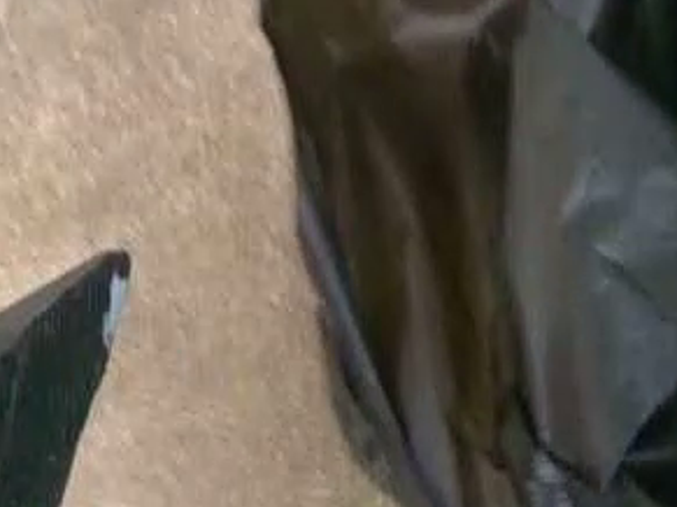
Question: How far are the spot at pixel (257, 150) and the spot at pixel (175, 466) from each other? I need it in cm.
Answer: about 15.0 centimeters

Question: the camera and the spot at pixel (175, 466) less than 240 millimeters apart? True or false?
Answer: false

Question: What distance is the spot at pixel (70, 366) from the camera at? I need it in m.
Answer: about 0.109 meters

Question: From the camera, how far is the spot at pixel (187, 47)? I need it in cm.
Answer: about 48.3 centimeters

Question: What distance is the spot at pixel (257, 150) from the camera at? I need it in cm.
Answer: about 46.6 centimeters

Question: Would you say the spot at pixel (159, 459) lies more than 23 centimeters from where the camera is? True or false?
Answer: true

